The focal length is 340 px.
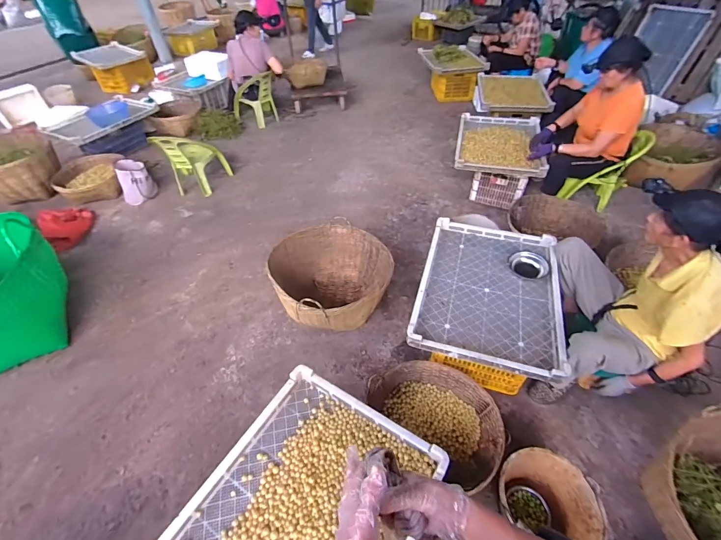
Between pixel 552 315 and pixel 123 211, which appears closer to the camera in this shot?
pixel 552 315

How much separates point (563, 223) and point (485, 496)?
1.60 meters

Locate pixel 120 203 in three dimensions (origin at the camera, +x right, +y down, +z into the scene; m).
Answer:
(-1.664, -0.457, 2.368)

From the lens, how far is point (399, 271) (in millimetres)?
1919

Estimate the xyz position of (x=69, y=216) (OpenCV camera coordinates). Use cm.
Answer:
(-187.4, -34.3, 220.3)

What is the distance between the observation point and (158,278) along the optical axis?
1.94 meters

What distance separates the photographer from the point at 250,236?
2.21 meters

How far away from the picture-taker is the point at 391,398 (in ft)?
4.56

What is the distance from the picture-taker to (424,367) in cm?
144.6

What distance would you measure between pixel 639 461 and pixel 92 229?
3042 millimetres

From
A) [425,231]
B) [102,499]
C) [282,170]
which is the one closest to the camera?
[102,499]

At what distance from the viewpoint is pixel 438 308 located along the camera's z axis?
1.43 meters

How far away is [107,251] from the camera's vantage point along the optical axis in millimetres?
2050

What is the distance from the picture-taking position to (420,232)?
218.7 cm

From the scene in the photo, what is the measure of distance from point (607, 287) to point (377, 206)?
1.42 m

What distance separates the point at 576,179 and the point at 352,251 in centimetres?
142.9

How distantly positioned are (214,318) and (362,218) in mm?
1128

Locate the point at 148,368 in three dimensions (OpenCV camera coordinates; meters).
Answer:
(-0.972, 0.454, 1.569)

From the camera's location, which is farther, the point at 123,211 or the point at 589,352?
the point at 123,211

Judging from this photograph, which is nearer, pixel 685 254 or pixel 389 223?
pixel 685 254

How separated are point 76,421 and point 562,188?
9.040 feet

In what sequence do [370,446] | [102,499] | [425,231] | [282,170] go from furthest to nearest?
1. [282,170]
2. [425,231]
3. [102,499]
4. [370,446]

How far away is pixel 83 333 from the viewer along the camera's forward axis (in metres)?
1.69
